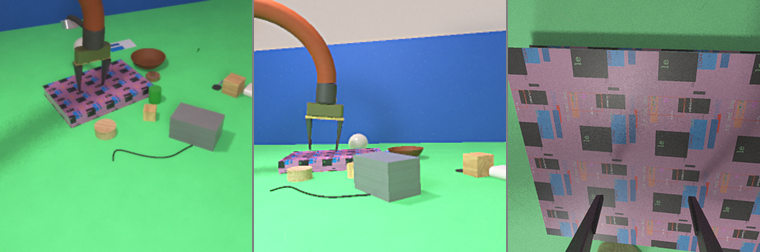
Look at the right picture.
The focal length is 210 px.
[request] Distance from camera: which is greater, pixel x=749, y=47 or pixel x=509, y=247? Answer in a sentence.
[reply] As for pixel x=749, y=47 and pixel x=509, y=247, the farther away is pixel x=509, y=247.
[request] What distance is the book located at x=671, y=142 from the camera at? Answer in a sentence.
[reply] The distance from the camera to the book located at x=671, y=142 comes out to 13.8 centimetres.
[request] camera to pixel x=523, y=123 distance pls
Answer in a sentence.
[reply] The estimated depth of pixel x=523, y=123 from the camera is 15.1 centimetres.
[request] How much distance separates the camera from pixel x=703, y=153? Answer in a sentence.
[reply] Looking through the camera, pixel x=703, y=153 is about 13.7 centimetres away.
